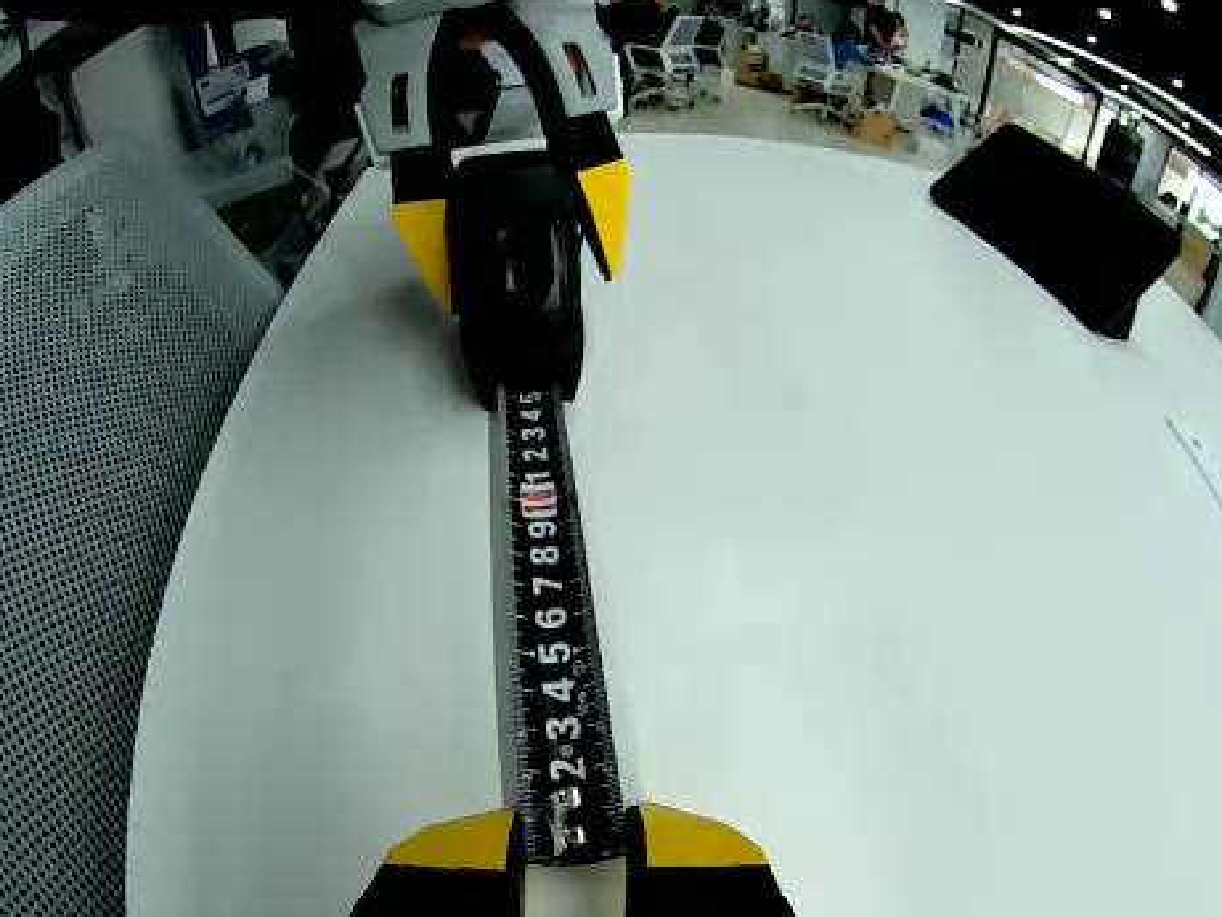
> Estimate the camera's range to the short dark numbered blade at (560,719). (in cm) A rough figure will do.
13
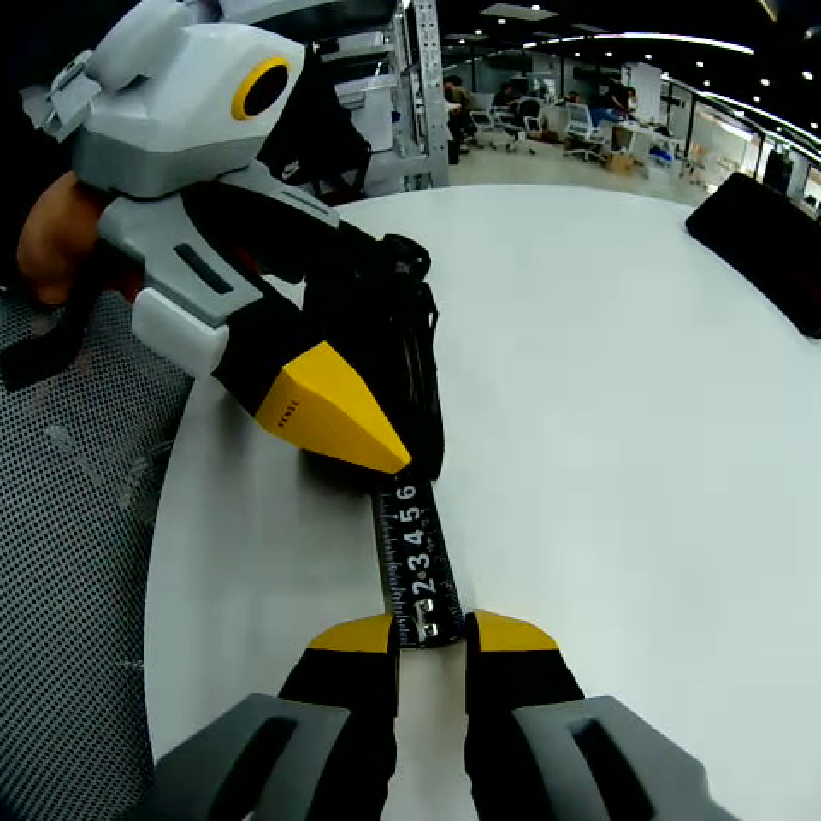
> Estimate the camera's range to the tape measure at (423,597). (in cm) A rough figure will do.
11
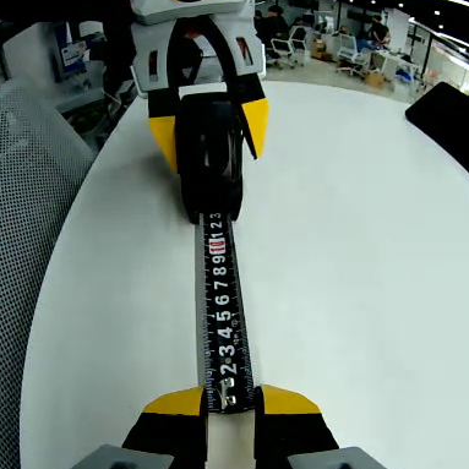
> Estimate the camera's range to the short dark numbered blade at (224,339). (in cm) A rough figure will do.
13
